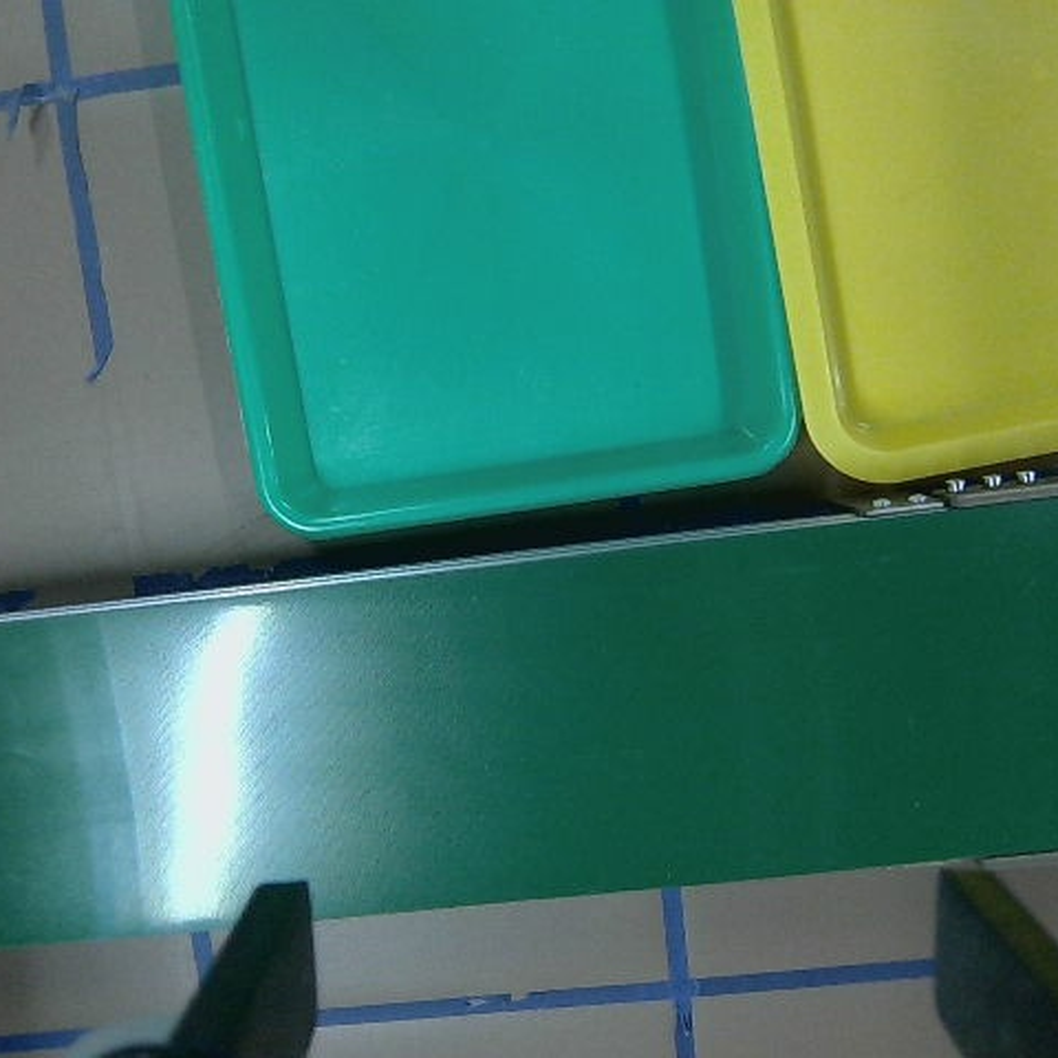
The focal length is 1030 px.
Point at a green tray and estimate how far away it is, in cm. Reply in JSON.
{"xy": [486, 210], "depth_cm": 47.5}
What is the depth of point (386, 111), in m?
0.471
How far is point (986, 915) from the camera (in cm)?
12.9
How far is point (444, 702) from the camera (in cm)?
43.9
